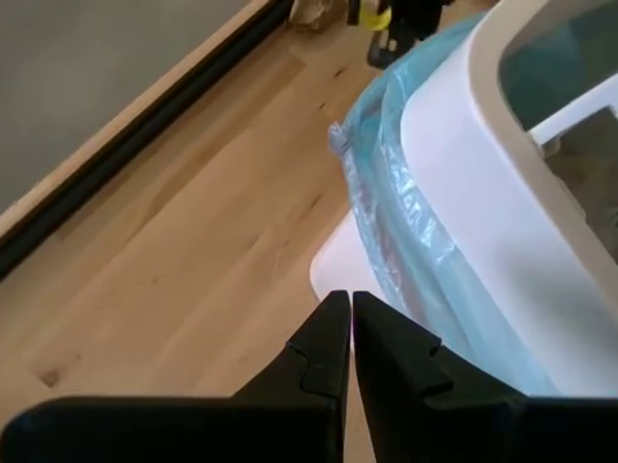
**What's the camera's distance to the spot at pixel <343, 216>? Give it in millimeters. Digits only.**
432

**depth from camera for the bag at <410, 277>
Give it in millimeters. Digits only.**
164

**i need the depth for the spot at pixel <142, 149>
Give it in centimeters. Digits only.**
41

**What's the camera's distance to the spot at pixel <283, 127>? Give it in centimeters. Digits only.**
45

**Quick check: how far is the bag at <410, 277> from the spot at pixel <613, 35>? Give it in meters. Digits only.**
0.14

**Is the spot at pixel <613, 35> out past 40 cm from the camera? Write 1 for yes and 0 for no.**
0

